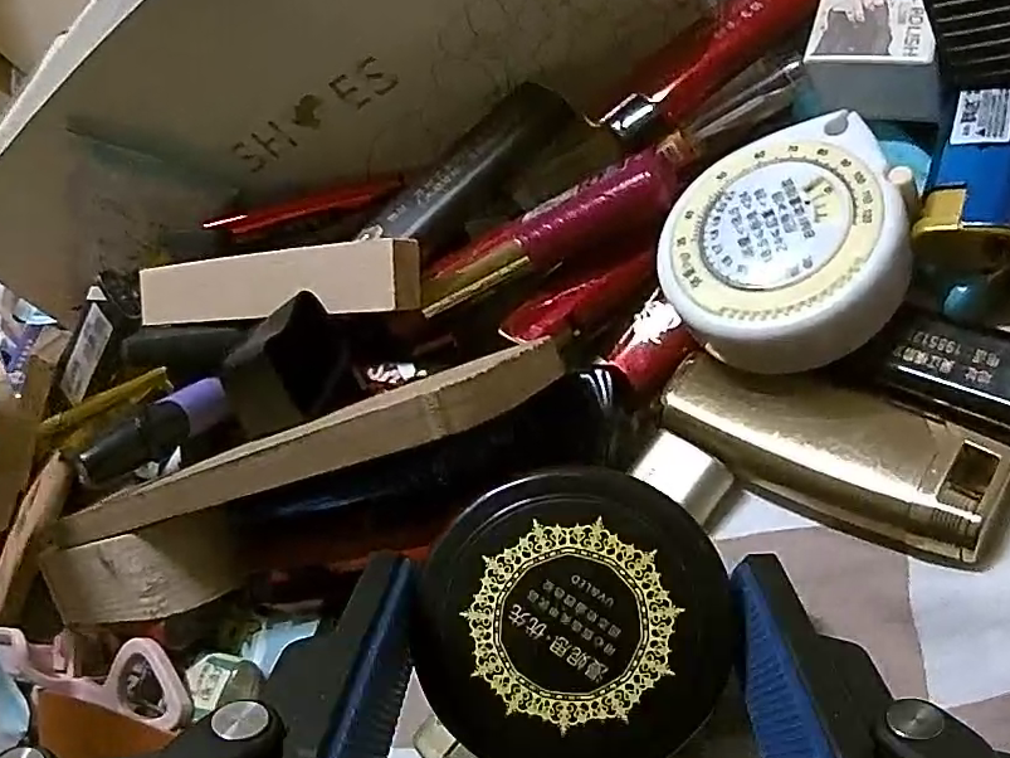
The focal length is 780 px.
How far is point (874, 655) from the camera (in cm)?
11.5
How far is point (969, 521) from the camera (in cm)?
11.2
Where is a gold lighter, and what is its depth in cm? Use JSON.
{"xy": [881, 471], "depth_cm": 12.5}
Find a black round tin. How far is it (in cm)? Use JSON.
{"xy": [572, 630], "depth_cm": 10.7}
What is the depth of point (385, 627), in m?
0.098
